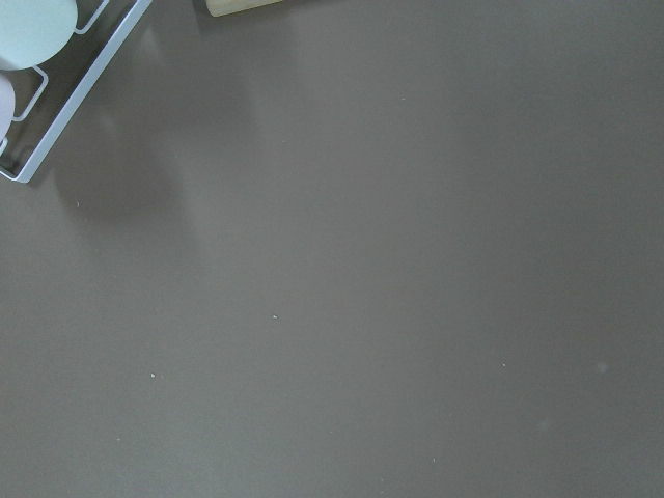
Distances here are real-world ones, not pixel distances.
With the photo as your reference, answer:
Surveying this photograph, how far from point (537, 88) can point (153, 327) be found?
0.369 metres

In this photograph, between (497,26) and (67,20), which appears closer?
(67,20)

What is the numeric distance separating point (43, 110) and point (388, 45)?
289mm

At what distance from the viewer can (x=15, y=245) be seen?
397mm

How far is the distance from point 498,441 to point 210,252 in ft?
0.914

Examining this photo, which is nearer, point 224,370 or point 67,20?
point 67,20

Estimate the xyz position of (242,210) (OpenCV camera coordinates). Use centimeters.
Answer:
(-7.4, -3.4, 39.4)

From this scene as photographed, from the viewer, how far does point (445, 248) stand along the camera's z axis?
1.283 ft

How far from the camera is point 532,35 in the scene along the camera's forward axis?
0.393m

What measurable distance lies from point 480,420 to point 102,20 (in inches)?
17.70

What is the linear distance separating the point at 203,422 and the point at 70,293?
153 millimetres

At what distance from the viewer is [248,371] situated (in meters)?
0.392

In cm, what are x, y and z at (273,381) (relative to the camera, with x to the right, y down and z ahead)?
(-4.8, 10.5, 39.2)

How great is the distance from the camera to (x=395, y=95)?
0.394 metres

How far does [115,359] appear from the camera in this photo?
1.293ft

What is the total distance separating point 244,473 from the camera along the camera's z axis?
391 millimetres

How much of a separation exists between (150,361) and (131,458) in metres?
0.080

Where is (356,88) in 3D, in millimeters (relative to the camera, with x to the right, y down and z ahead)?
(19, -133, 394)

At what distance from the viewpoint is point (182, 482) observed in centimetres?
39.1

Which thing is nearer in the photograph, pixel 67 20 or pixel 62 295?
pixel 67 20

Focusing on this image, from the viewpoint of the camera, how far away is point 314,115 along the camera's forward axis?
39.5cm
